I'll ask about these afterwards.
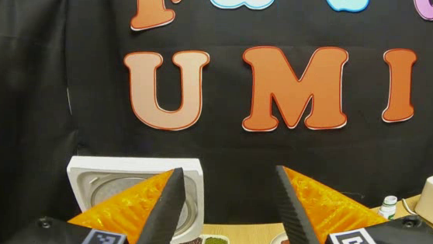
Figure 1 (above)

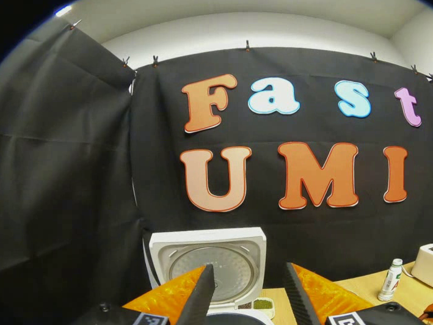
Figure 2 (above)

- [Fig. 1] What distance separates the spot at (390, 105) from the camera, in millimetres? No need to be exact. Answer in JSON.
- {"answer_mm": 743}
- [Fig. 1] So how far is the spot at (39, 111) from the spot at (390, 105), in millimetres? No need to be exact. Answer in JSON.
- {"answer_mm": 1264}
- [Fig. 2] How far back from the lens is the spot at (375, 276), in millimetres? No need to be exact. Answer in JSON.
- {"answer_mm": 480}
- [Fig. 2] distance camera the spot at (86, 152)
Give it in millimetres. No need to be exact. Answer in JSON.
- {"answer_mm": 652}
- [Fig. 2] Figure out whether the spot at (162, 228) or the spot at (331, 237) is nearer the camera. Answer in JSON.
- {"answer": "spot at (331, 237)"}
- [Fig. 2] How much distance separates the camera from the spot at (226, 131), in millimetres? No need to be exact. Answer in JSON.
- {"answer_mm": 890}
